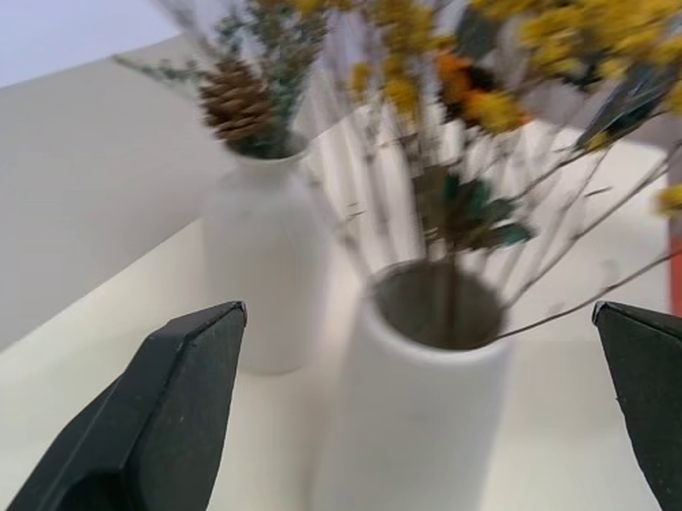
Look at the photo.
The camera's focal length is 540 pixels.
> What's the as-the-crow-flies distance from the spot at pixel (0, 80) to the spot at pixel (205, 367)?
Options: 51 cm | 107 cm | 73 cm
73 cm
> Looking at this photo, is the spot at pixel (158, 454) farther from the camera than the spot at pixel (243, 86)?
Options: No | Yes
No
> So how much further back is the spot at pixel (0, 80) than the spot at pixel (205, 367), then?
Options: 26 cm | 58 cm
58 cm
> What's the straight distance from the spot at pixel (343, 426) over to the spot at pixel (243, 86)?
Options: 32 cm | 17 cm
17 cm
> The spot at pixel (390, 400): less than 40 cm from camera?
Options: No | Yes
Yes
> If I'm looking through this camera, how far away is the spot at pixel (343, 426)?
Options: 40 cm | 22 cm
22 cm
> Along the viewing direction, how far away is the spot at pixel (618, 349)?
Options: 10 cm | 5 cm
10 cm
